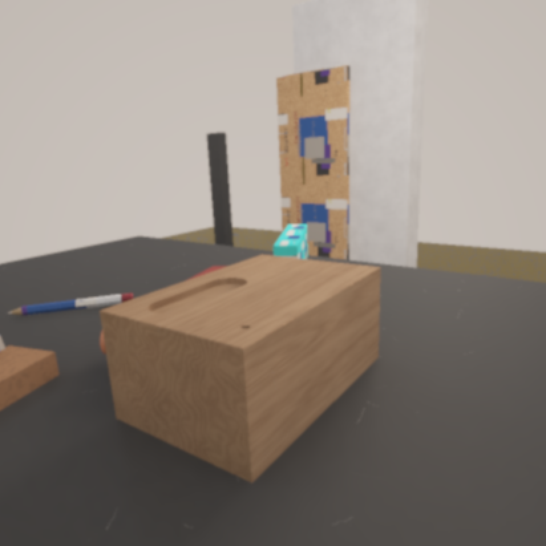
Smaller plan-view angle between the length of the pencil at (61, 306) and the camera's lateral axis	17°
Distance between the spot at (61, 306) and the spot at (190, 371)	32.3 cm
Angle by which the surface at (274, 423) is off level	90°
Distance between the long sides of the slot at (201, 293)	2.7 cm
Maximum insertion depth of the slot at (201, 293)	0.5 cm
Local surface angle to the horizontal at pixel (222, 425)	90°
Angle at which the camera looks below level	15°
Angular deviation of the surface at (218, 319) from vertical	90°
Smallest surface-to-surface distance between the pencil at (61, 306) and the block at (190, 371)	18.3 cm
